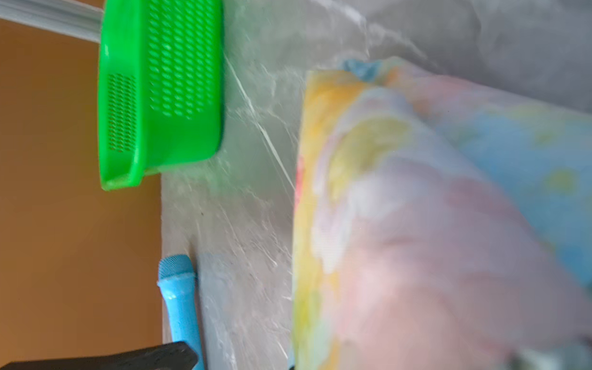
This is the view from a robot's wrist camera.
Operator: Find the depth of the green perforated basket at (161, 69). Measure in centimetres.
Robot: About 35.1 cm
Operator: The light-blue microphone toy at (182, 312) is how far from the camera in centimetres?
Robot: About 45.0 cm
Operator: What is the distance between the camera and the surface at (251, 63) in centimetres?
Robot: About 34.9 cm
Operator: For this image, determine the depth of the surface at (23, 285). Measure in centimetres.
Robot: About 58.5 cm
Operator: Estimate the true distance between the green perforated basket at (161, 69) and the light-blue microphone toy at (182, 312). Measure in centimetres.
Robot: About 29.1 cm
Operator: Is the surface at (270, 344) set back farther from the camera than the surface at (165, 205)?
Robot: No
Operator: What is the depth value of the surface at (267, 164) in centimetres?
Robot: About 31.6 cm
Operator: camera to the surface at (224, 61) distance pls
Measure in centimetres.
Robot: About 41.0 cm
